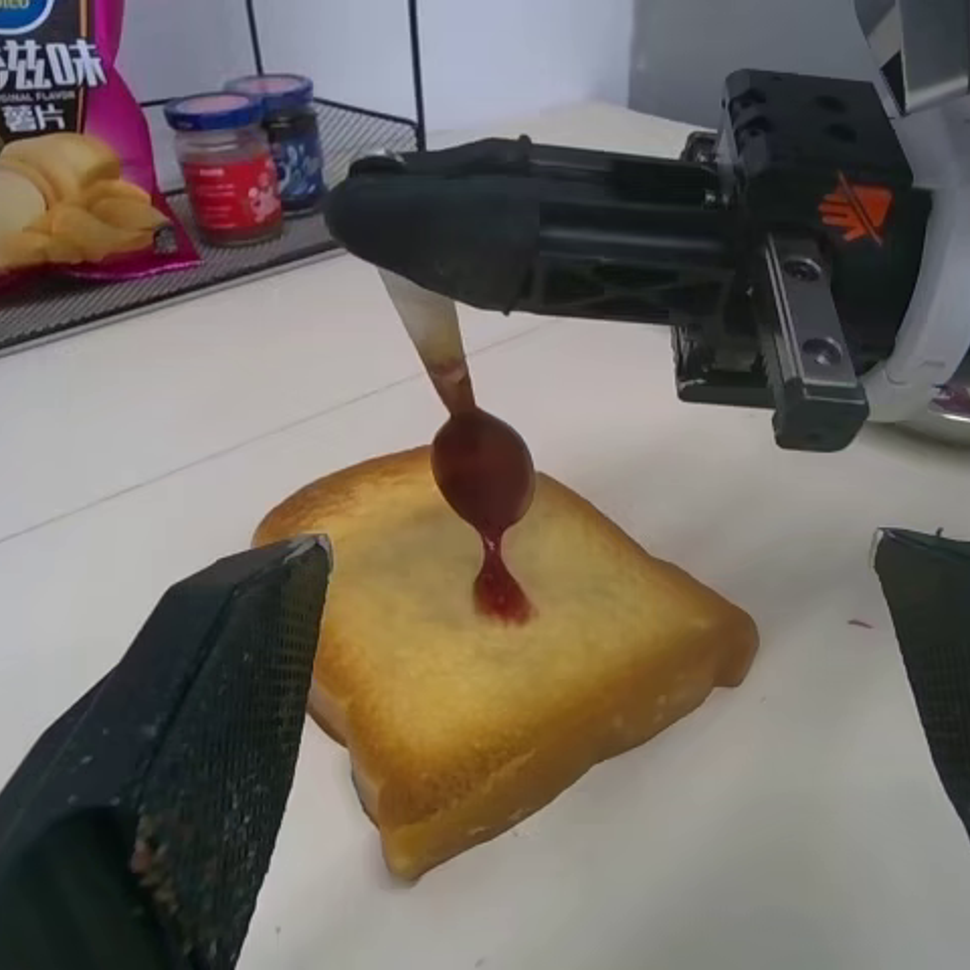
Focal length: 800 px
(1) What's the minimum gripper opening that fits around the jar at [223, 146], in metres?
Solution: 0.056
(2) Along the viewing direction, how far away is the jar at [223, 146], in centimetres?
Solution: 48.4
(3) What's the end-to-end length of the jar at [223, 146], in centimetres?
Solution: 9.2
